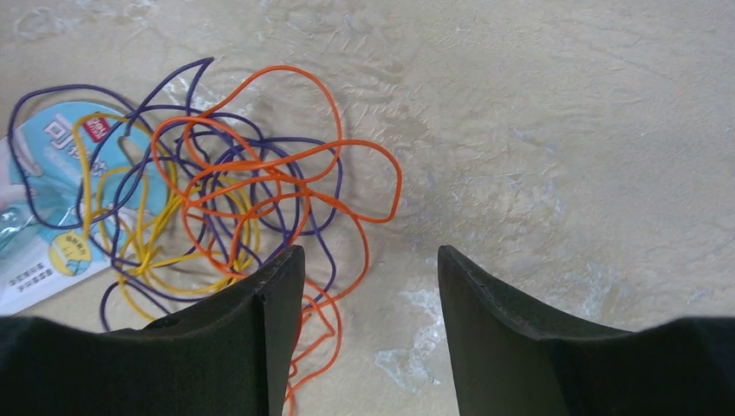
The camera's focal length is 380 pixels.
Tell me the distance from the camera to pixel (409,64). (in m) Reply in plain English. The camera's distance to pixel (409,64) comes out to 0.177 metres.
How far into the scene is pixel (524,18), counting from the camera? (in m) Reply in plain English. Seen from the camera, pixel (524,18) lies at a depth of 0.174 metres.
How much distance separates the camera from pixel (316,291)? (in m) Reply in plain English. Measured from the camera, pixel (316,291) is 0.193 metres away.
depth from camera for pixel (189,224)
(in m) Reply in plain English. Seen from the camera, pixel (189,224) lies at a depth of 0.188 metres.
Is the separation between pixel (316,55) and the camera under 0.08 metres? No.
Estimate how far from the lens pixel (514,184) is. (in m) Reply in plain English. The picture puts pixel (514,184) at a depth of 0.185 metres.
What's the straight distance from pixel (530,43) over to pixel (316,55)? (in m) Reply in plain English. Taking depth into account, pixel (530,43) and pixel (316,55) are 0.101 metres apart.
